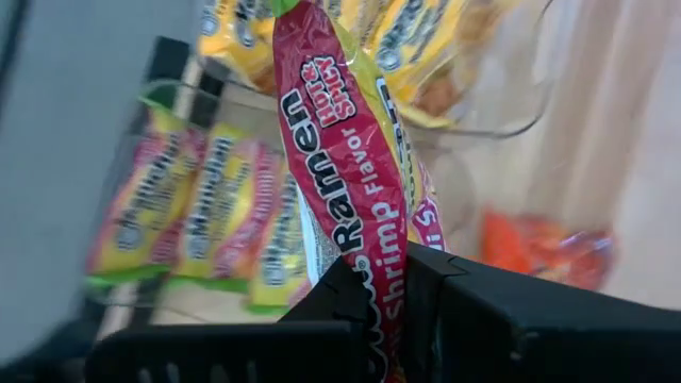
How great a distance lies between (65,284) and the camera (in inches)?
47.65

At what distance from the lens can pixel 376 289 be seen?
77 millimetres

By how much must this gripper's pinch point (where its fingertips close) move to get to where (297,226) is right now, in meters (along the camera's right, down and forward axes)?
(-0.047, 0.006, 0.163)

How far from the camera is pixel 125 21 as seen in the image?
1.260 m

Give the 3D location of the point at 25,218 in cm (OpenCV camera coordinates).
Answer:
(-115.3, 8.6, 123.3)

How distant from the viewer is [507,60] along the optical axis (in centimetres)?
33.4

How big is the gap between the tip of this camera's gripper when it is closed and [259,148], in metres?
0.206

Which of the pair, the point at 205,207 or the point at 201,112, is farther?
the point at 201,112

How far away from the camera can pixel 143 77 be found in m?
1.241

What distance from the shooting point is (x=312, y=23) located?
3.58 inches

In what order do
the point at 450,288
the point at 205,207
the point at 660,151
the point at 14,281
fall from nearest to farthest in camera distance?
the point at 450,288
the point at 205,207
the point at 660,151
the point at 14,281

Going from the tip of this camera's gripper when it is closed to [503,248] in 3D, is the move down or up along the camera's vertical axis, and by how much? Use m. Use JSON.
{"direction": "down", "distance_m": 0.026}

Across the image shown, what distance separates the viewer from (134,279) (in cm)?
27.0

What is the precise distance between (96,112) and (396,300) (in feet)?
4.979

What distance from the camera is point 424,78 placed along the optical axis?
0.926ft

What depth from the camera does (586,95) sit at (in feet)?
1.063

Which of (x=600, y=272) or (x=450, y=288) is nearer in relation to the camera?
(x=450, y=288)

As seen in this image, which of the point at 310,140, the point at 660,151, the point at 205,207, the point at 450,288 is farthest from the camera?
the point at 660,151

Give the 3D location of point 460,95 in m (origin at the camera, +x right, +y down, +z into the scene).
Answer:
(0.099, -0.085, 0.292)

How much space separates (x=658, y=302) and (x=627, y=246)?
0.054 metres

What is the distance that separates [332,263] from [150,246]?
0.236 meters

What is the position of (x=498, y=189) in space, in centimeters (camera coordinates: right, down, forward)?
(14.7, -0.5, 32.5)

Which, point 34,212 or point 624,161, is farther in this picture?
point 34,212

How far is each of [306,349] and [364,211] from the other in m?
0.051

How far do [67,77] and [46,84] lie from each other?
0.283ft

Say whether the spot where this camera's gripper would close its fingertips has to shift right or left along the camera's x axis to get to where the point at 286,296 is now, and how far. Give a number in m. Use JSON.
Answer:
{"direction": "left", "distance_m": 0.056}

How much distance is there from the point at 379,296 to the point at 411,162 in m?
0.043
